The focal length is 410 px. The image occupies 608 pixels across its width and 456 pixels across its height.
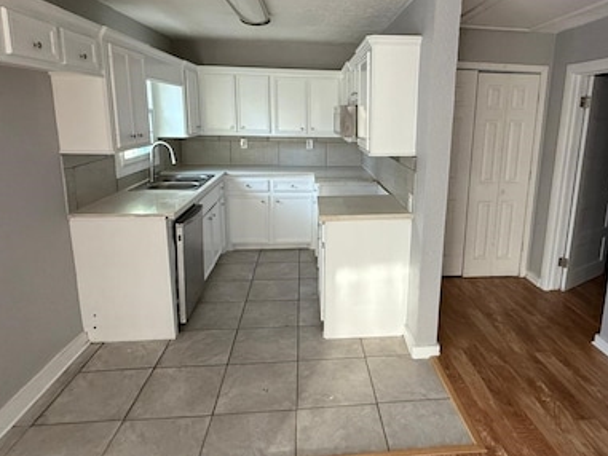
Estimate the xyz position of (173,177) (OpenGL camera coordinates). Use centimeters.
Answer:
(-132, 55, -448)

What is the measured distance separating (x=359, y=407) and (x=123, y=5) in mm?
3526

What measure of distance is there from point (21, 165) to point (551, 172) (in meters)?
4.07

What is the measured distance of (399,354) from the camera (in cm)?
289

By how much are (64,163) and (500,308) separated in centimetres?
354

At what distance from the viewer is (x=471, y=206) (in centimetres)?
392

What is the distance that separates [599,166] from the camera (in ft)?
11.4

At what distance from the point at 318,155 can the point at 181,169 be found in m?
1.66

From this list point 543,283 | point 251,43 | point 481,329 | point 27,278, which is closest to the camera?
point 27,278

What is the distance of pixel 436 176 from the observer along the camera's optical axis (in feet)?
8.18

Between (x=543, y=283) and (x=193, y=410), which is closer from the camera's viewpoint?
(x=193, y=410)

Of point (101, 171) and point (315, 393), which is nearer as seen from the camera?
point (315, 393)

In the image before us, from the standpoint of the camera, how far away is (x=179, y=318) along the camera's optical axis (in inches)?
130

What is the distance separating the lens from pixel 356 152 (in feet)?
17.4

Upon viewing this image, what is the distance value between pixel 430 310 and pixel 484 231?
1696mm

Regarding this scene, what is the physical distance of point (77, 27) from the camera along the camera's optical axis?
8.17ft

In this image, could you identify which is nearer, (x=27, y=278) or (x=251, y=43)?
(x=27, y=278)

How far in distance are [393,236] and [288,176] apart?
83.5 inches

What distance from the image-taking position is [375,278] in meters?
3.01

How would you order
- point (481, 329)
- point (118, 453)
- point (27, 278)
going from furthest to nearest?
point (481, 329), point (27, 278), point (118, 453)

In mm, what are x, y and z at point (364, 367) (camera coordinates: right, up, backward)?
(432, -920, -2768)

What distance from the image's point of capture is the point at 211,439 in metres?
2.26

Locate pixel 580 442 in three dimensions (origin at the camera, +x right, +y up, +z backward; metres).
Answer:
(1.45, -1.11, -2.03)
